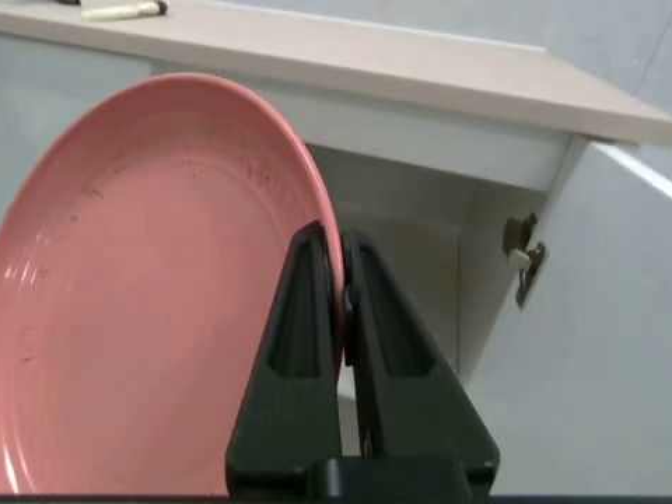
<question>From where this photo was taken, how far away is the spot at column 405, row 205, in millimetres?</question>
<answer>950 mm</answer>
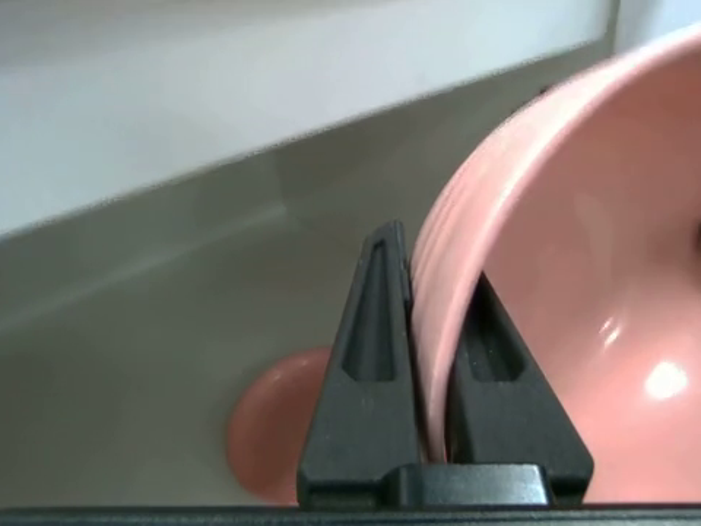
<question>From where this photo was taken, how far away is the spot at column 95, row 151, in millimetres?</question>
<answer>129 mm</answer>
